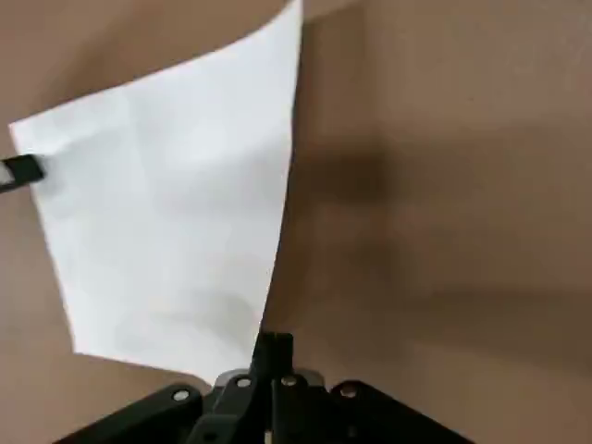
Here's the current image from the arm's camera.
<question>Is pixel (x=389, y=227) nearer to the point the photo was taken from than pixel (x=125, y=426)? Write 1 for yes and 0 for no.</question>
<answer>0</answer>
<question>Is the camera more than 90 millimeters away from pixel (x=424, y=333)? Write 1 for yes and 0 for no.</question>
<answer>1</answer>
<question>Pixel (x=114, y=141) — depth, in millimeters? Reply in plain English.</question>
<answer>In camera coordinates, pixel (x=114, y=141) has a depth of 243 millimeters.</answer>
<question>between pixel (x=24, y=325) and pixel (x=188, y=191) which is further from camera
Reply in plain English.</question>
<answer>Between pixel (x=24, y=325) and pixel (x=188, y=191), the one lying at greater depth is pixel (x=24, y=325).</answer>
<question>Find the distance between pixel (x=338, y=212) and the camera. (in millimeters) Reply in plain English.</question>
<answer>Pixel (x=338, y=212) lies at roughly 182 millimeters from the camera.</answer>
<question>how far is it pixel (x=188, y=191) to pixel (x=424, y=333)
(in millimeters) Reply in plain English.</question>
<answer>The distance separating pixel (x=188, y=191) and pixel (x=424, y=333) is roughly 157 millimeters.</answer>
